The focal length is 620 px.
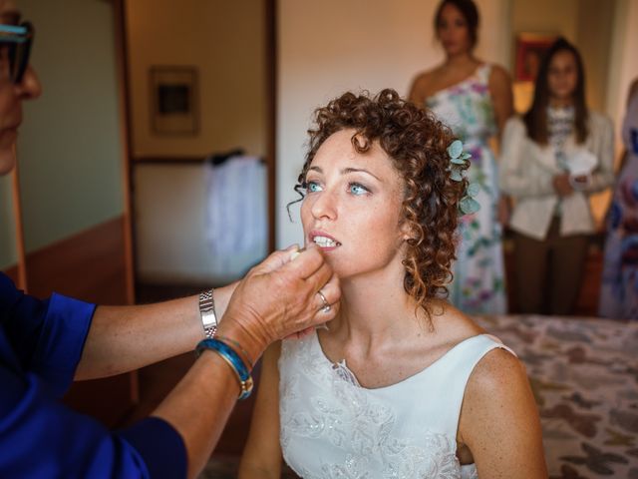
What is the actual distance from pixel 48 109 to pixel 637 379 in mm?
2446

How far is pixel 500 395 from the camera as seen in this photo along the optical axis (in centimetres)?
125

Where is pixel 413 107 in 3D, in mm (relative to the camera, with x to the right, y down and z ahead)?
(229, -321, 1493)

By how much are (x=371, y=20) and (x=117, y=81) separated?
1.78 metres

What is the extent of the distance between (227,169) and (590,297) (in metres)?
3.10

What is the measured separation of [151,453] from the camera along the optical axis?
33.9 inches

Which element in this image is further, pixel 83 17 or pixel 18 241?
pixel 83 17

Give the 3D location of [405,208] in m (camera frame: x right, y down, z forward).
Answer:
(0.20, -0.07, 1.44)

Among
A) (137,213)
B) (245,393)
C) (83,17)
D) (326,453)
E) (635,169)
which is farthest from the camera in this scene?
(137,213)

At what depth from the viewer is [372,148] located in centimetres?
144

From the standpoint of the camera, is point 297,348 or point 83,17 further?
point 83,17

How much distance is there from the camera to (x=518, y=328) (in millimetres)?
2602

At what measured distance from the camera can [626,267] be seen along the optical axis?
12.1 ft

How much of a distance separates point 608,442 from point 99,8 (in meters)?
2.76

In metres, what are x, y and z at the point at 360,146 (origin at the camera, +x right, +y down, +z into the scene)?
(0.10, -0.22, 1.43)

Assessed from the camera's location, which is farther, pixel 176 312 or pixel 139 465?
pixel 176 312

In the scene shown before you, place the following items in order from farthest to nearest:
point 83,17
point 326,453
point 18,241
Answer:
1. point 83,17
2. point 18,241
3. point 326,453

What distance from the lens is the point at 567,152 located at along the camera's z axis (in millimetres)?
3779

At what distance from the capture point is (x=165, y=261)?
5828 mm

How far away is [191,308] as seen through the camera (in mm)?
1401

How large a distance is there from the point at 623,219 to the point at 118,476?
3576 mm

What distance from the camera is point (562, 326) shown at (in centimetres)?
262

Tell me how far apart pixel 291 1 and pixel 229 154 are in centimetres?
180
